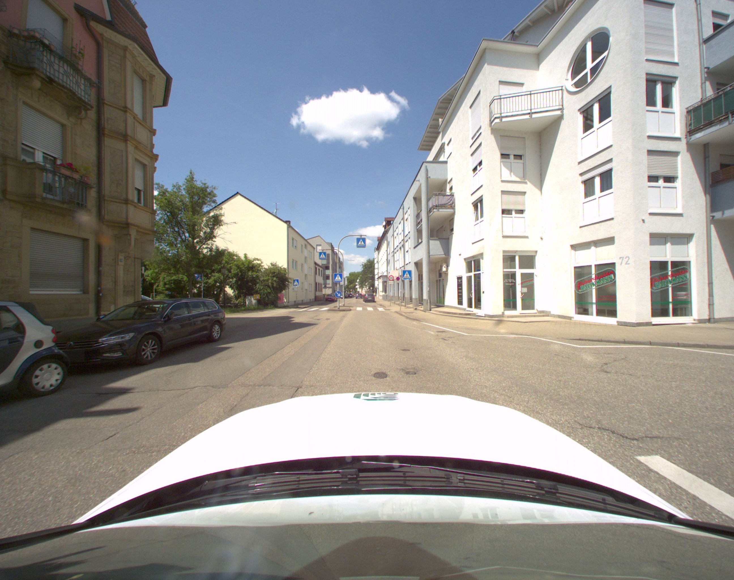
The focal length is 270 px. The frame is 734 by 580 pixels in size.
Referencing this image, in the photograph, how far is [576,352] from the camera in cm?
668

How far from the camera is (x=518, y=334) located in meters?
9.88

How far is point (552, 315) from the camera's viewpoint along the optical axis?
13494 millimetres

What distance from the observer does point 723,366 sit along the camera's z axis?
17.2 feet

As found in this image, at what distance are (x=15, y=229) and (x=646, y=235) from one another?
1947 centimetres

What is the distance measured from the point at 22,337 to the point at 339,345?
5.88 m

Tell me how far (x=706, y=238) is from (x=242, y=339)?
58.1 ft

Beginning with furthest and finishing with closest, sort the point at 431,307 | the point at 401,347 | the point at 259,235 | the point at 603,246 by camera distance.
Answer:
the point at 259,235
the point at 431,307
the point at 603,246
the point at 401,347

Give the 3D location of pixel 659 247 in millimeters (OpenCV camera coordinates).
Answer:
(10591, -1480, 10123)

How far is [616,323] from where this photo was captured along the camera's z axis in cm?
1047

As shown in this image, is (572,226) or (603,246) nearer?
(603,246)

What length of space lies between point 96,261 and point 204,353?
5892 mm

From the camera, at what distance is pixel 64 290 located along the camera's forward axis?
337 inches

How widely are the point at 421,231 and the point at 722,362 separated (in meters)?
19.5

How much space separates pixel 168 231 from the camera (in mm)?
20560

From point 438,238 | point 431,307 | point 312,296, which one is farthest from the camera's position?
point 312,296

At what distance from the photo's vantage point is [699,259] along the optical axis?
10208 millimetres

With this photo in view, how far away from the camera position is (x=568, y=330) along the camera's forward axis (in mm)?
9985

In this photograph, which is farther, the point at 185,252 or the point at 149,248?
the point at 185,252

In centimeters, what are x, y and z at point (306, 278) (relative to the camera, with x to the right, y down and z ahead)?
(-1056, -160, 4439)

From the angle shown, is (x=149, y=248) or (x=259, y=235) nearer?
(x=149, y=248)

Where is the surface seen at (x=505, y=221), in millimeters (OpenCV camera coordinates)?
(6749, -3339, 13865)

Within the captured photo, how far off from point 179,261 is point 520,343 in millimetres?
22661
